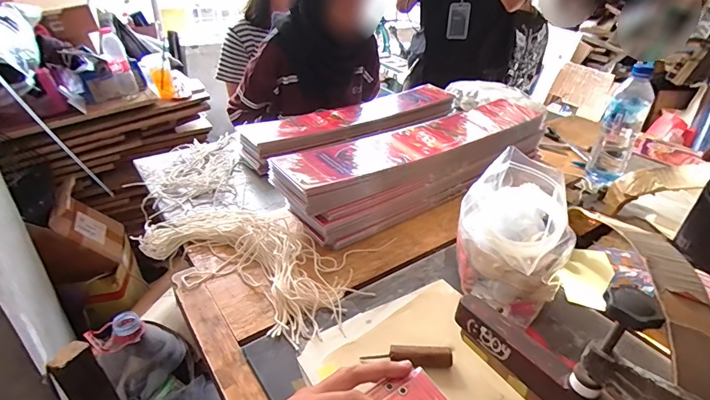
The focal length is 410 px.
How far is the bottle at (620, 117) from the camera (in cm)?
75.4
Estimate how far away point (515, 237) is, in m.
0.441
